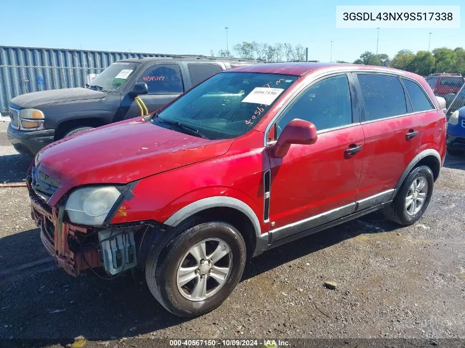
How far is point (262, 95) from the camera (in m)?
3.30
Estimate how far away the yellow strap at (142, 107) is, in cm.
638.5
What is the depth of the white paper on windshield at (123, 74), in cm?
669.9
